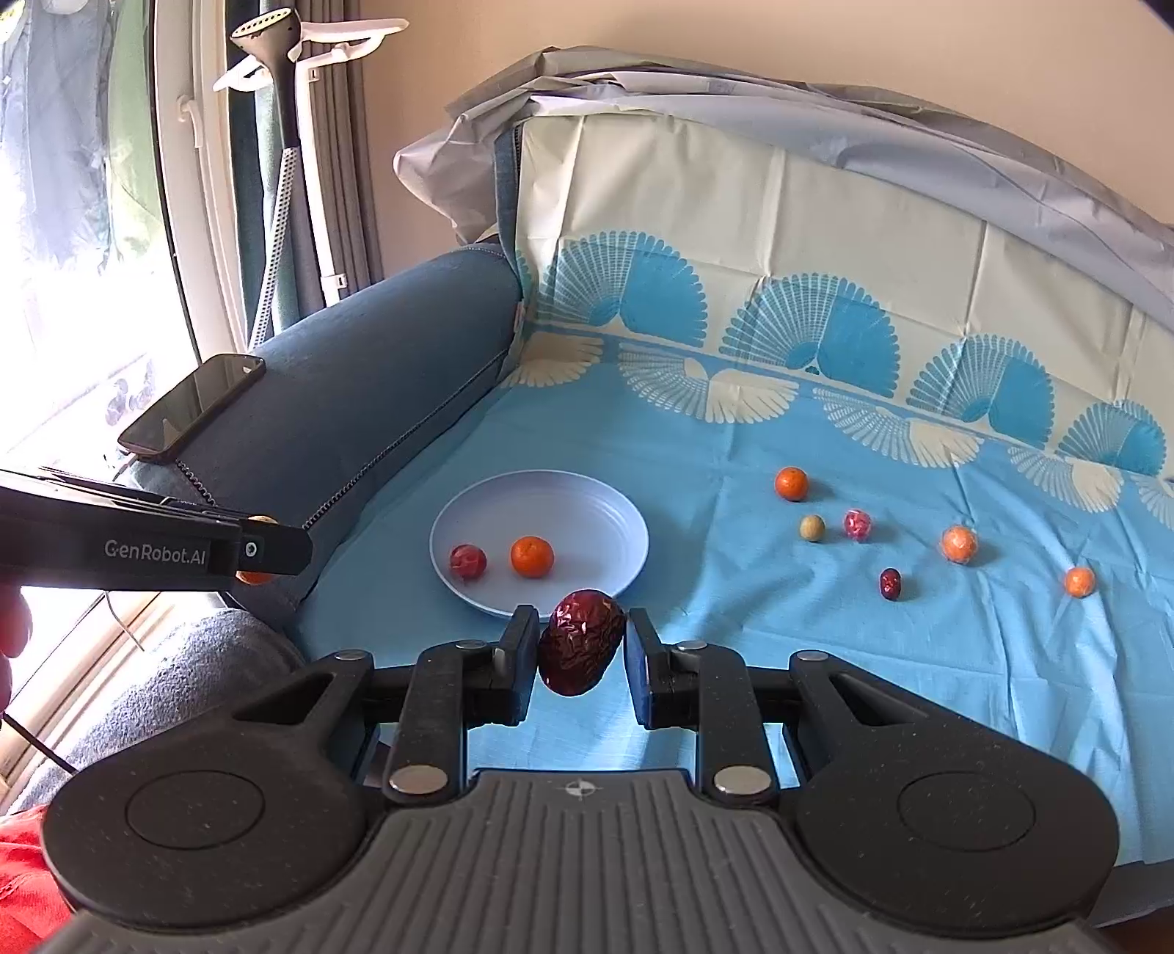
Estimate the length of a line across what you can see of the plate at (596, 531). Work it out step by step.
Physical size ≈ 19.8 cm
Edge pixels: (429, 544), (648, 544)
Apparent size = 648 - 429 = 219 px
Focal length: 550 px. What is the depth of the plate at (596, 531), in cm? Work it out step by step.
Distance = focal length * physical size / apparent size = 550 * 19.8 / 219 = 49.7 cm
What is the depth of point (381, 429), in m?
0.565
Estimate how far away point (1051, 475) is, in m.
0.602
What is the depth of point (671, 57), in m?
0.650
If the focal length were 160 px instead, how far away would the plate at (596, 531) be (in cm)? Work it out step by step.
Distance = focal length * physical size / apparent size = 160 * 19.8 / 219 = 14.5 cm
